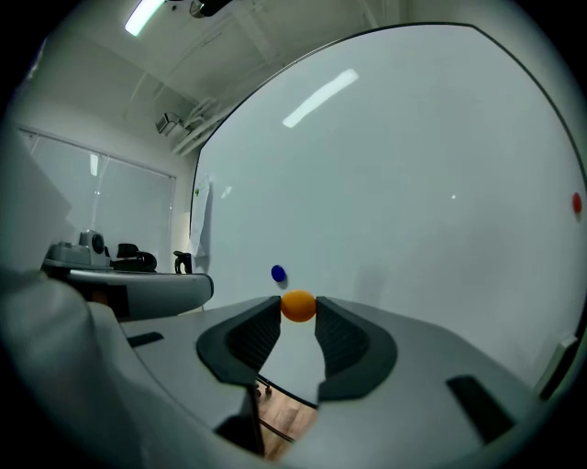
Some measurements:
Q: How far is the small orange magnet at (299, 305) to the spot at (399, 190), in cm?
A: 16.2 cm.
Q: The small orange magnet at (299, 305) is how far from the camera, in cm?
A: 9.6 cm.
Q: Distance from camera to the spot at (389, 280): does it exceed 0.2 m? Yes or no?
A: No.
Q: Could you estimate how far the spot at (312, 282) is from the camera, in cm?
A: 19.9 cm.
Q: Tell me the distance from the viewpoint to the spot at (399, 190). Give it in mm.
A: 137 mm.
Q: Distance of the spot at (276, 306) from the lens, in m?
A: 0.093 m.
